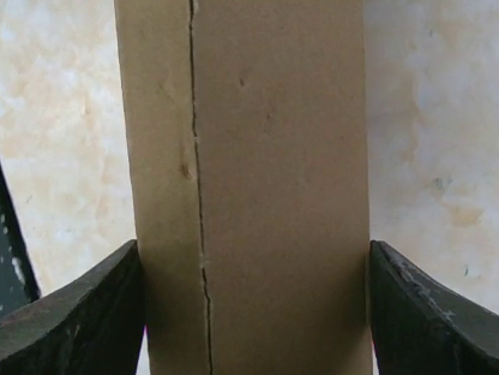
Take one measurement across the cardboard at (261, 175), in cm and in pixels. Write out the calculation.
Physical size ≈ 6.0 cm
Endpoints: (132, 179), (365, 172)
Size in pixels = √((365 − 132)² + (179 − 172)²) = 233 px
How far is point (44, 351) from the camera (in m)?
0.077
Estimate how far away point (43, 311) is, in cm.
9.4
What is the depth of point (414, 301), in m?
0.104
